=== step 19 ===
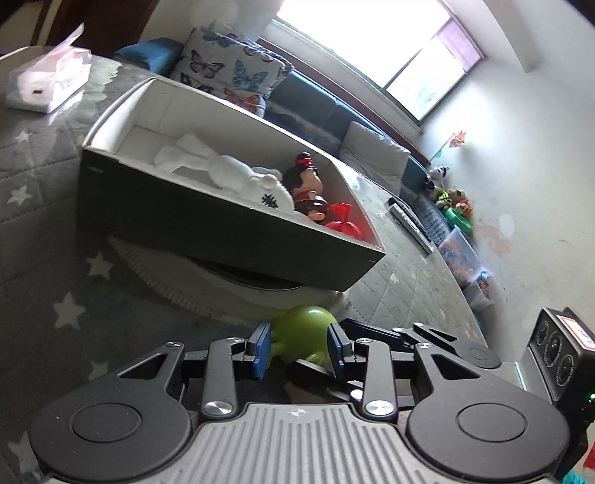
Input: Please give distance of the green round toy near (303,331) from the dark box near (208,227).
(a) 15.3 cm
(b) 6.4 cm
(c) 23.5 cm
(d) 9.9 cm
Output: d
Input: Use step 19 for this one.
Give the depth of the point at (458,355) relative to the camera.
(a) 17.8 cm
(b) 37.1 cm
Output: a
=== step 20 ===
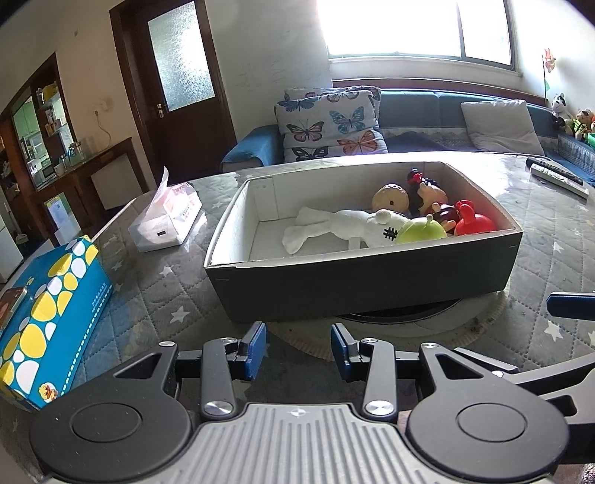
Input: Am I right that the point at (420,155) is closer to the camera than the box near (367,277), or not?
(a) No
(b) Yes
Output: a
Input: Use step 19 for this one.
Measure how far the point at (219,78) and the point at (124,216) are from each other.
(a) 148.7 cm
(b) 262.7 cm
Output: a
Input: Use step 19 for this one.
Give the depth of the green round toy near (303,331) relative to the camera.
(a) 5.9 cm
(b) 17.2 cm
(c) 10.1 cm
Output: b
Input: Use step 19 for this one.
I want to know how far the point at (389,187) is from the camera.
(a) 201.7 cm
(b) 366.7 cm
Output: a
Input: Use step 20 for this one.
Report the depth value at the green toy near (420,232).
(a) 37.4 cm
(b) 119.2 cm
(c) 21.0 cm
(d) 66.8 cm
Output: c
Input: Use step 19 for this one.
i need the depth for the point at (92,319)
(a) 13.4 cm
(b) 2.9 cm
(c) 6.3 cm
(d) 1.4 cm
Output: a
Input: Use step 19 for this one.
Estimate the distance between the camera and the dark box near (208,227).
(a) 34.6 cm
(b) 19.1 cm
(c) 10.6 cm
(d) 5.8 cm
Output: b
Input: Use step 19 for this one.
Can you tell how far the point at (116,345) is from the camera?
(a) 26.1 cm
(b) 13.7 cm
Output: b
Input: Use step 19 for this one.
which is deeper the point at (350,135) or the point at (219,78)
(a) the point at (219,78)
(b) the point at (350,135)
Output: b
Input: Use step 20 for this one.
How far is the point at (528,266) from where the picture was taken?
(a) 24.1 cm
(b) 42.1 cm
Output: a
